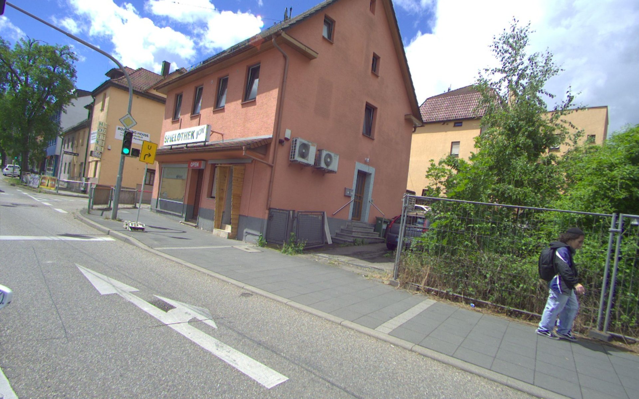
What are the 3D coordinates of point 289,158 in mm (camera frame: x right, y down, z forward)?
(-1080, -1635, 11133)

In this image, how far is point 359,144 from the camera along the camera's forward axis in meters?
13.9

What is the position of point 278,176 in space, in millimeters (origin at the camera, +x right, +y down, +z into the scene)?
(-1414, -1021, 10897)

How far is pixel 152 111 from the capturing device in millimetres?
27546

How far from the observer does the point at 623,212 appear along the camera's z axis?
5859 mm

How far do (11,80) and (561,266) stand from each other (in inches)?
1699

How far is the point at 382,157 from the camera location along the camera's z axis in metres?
15.1

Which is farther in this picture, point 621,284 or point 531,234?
point 531,234

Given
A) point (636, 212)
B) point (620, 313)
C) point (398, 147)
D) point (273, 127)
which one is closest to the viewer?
point (620, 313)

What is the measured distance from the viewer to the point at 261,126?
11104 mm

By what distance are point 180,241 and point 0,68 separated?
111 ft

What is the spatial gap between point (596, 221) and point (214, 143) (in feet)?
40.1

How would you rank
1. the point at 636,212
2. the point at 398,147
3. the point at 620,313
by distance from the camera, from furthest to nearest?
the point at 398,147 → the point at 636,212 → the point at 620,313

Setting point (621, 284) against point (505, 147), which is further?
point (505, 147)

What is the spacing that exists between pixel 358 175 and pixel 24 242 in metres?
10.8

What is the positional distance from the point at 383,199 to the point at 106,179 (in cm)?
2213

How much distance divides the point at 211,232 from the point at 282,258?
5.10 metres

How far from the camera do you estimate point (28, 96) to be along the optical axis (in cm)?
2847

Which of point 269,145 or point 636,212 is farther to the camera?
point 269,145

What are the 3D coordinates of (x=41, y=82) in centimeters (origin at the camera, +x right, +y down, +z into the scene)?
(-2411, -1047, 2830)

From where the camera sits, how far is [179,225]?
13.6 m

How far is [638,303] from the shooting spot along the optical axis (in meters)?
5.19

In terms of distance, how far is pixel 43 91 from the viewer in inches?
1188
